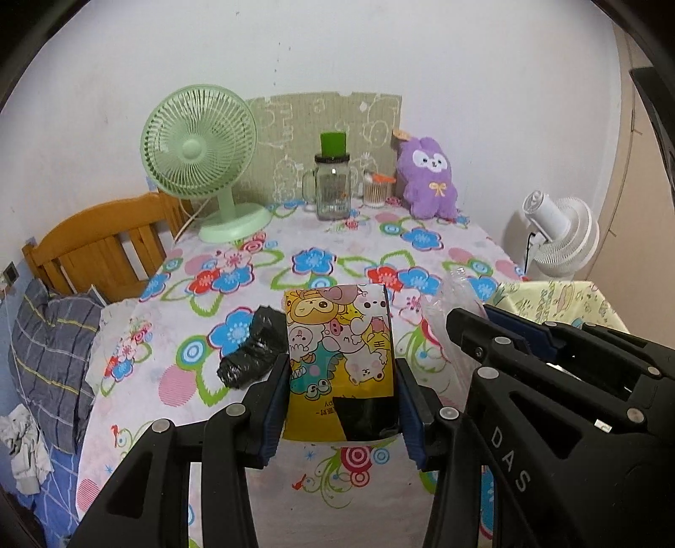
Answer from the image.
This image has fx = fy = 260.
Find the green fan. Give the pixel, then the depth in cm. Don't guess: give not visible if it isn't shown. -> (198, 148), 31.8 centimeters
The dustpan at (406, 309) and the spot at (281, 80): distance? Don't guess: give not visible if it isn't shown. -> not visible
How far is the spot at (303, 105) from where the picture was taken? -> 47.9 centimeters.
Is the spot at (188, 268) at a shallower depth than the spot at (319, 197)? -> Yes.
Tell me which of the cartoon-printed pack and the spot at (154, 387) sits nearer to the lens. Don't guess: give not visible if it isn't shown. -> The cartoon-printed pack.
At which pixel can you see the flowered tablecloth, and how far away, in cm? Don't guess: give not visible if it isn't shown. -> (321, 261), 42.2 centimeters
